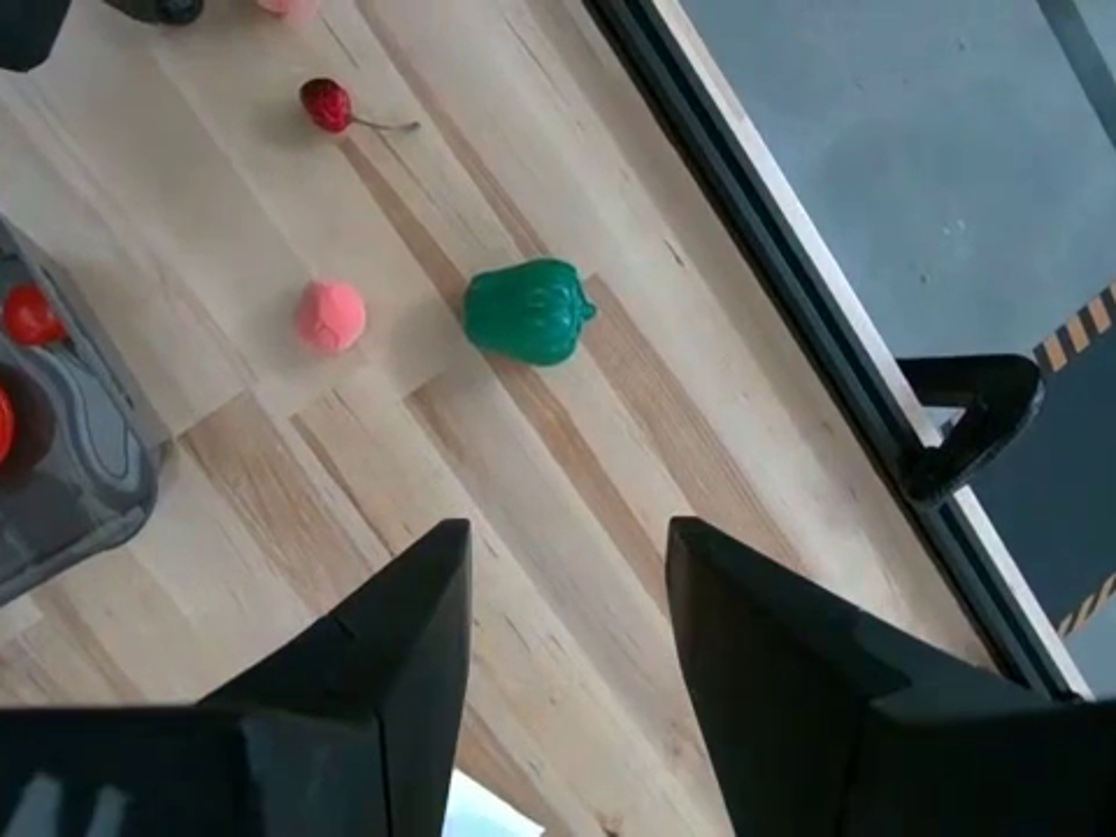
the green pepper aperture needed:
5.8cm.
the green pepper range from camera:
32.7cm.
